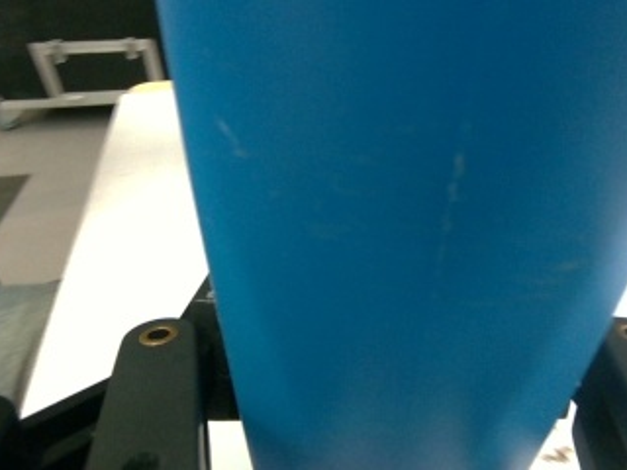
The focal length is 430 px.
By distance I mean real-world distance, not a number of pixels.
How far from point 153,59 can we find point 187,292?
193.0 cm

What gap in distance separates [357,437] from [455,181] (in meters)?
0.05

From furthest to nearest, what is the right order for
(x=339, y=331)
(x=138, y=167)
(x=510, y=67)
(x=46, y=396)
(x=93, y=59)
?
(x=93, y=59) > (x=138, y=167) > (x=46, y=396) > (x=339, y=331) > (x=510, y=67)

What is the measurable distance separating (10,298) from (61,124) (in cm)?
197.5

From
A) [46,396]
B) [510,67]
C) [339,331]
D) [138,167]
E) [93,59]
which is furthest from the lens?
[93,59]

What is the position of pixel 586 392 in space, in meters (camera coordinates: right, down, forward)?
(0.049, 0.028, 0.074)

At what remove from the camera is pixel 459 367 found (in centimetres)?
5.5

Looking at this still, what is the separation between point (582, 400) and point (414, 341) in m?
0.05

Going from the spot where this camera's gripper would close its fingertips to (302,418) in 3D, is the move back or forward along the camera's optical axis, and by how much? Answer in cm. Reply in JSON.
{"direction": "back", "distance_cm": 4.6}

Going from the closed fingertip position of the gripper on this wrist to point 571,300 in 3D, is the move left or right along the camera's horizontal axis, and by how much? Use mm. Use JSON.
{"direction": "right", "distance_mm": 18}

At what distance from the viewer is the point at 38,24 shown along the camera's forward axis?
1799mm

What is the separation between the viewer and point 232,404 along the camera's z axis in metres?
0.08

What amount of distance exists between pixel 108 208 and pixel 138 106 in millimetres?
197

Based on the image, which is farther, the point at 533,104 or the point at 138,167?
the point at 138,167

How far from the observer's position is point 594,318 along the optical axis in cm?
5.4

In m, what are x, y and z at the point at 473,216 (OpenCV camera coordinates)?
(0.016, -0.002, 0.042)

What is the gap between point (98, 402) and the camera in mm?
73

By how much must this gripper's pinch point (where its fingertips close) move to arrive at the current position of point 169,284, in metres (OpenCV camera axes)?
(-0.103, 0.025, 0.157)

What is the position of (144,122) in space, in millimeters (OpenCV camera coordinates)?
(-176, -117, 449)

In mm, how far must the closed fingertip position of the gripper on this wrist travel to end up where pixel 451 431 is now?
54

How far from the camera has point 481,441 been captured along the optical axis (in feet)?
0.22

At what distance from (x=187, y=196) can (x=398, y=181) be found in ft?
1.06

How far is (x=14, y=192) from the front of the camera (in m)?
1.58

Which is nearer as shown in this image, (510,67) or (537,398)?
(510,67)

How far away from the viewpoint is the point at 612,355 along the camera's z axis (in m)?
0.07

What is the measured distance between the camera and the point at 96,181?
36.1cm

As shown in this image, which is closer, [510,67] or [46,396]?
[510,67]
